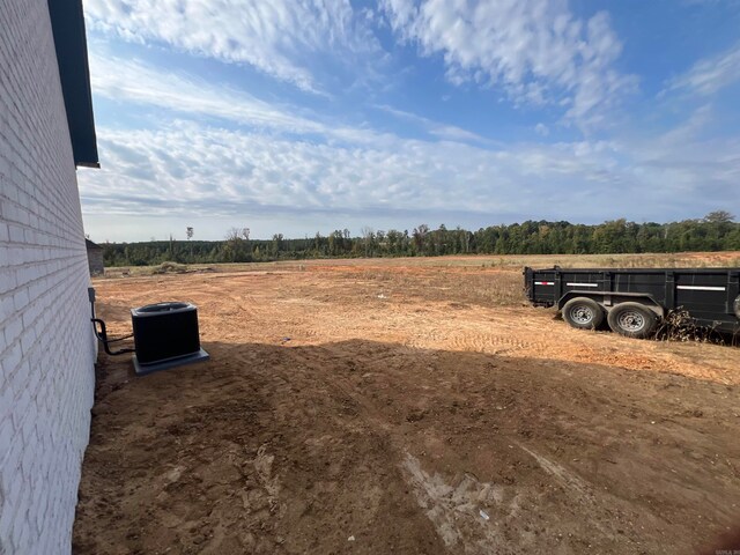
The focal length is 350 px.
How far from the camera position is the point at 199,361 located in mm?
6559

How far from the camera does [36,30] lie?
2.90m

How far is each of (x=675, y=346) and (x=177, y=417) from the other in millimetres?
8737

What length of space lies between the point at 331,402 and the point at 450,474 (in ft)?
6.58

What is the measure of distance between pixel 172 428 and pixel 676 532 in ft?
16.2

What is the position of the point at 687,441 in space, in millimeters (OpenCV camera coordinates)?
(3388, 1746, 3730)

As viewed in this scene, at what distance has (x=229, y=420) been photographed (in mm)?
4414

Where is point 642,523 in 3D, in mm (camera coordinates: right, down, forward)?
(2107, 1902, 2705)

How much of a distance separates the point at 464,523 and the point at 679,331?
7.04 m

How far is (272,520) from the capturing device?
283 cm

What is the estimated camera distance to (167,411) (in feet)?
15.3

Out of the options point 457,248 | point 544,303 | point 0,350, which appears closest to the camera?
point 0,350

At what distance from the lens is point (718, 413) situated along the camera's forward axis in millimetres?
4285

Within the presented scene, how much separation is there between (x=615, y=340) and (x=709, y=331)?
5.66ft

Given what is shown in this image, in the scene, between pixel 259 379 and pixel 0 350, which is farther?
pixel 259 379

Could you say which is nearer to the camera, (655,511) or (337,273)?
(655,511)

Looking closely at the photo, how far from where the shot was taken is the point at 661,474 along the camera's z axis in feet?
10.5

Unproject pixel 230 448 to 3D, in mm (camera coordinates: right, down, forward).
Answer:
(-1524, 1866, 3824)

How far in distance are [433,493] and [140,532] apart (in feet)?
7.76

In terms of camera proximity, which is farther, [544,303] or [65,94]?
[544,303]

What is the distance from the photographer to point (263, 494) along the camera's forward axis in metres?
3.12

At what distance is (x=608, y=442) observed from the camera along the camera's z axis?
147 inches

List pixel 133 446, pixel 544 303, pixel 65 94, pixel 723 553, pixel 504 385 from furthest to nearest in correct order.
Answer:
1. pixel 544 303
2. pixel 65 94
3. pixel 504 385
4. pixel 133 446
5. pixel 723 553
